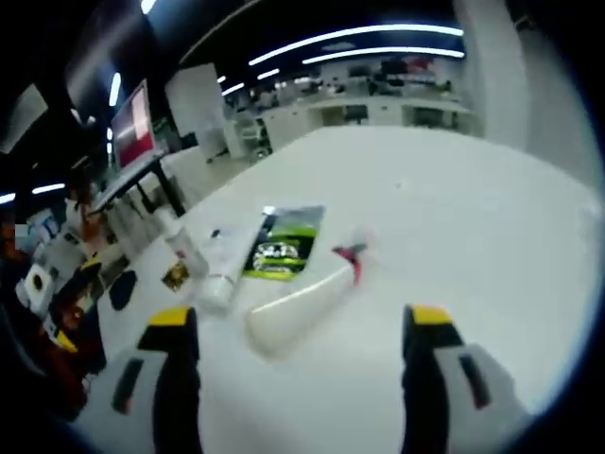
Measured from the camera, the surface at (164, 104) is 3065 mm away.
The surface at (285, 161) sits 620 mm from the camera.
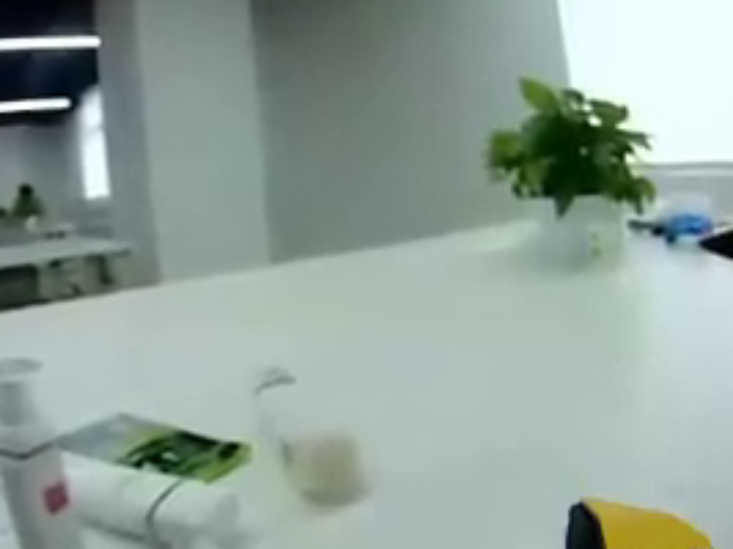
Measured from the camera, the surface at (94, 330) is 820 mm away.
The surface at (166, 363) sits 649 mm from the camera.
